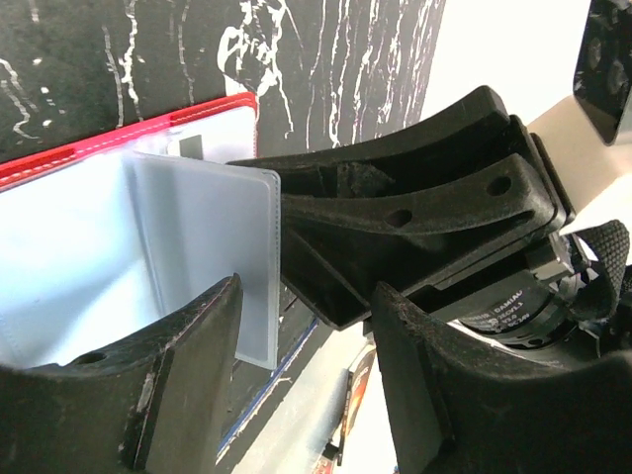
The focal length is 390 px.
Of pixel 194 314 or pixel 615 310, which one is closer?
pixel 194 314

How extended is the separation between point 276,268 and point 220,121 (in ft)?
0.26

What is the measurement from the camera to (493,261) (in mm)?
133

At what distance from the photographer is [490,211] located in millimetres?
117

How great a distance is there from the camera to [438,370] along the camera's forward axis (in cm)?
7.3

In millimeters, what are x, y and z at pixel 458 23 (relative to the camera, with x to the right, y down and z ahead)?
(231, -346, 628)

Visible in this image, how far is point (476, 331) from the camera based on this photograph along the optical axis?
7.29 inches

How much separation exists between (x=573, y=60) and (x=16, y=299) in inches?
28.52

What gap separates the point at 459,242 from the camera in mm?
133

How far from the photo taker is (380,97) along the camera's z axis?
415 millimetres

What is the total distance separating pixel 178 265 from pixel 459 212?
106mm

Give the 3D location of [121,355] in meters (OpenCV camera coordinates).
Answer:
(-0.039, 0.024, 0.075)

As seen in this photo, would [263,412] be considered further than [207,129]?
Yes

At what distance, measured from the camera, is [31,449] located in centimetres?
4.4

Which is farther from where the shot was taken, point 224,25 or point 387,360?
point 224,25

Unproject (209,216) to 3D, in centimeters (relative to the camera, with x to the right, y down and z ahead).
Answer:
(-3.8, -0.7, 13.7)

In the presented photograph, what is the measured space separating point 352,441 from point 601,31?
1002 millimetres

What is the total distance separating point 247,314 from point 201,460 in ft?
0.20

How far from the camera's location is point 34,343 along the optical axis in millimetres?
121

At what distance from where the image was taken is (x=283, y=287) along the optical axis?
0.32m

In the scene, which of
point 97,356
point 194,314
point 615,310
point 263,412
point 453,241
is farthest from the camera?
point 263,412

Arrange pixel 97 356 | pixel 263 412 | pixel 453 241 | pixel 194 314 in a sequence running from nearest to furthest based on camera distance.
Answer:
pixel 97 356
pixel 194 314
pixel 453 241
pixel 263 412

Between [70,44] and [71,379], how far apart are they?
0.11 metres
